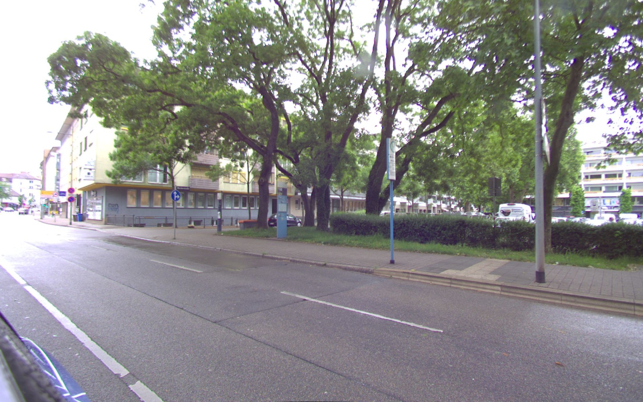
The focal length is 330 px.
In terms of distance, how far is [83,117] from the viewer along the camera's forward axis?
15600 mm

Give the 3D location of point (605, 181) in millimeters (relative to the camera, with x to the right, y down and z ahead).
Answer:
(68062, -4127, 78708)

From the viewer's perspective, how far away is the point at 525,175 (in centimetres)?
5080

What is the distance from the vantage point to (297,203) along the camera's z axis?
2311 inches

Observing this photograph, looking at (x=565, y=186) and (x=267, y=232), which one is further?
(x=565, y=186)

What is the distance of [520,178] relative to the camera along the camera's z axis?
51664mm

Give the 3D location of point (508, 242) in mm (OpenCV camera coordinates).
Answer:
(7221, 1539, 12570)

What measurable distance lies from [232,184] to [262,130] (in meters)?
20.8

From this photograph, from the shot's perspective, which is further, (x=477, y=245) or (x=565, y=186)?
(x=565, y=186)

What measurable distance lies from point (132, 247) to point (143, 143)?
9.74 meters

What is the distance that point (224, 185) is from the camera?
4121cm

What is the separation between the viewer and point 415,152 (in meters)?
21.2

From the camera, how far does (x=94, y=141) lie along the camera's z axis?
103 feet

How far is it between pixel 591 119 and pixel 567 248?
8310mm

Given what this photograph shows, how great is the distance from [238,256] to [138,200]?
88.6 ft

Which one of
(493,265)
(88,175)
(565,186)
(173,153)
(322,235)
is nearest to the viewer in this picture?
(493,265)

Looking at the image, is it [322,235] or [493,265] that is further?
[322,235]

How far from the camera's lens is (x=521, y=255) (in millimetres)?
10422

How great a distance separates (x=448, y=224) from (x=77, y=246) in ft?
51.3

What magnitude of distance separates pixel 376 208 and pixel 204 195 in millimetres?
25590

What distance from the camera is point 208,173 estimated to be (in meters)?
40.0

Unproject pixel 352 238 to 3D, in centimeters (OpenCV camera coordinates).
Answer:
(155, 162, 1446)

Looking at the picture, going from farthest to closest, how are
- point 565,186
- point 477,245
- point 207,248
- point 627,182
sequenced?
point 627,182 > point 565,186 > point 207,248 > point 477,245
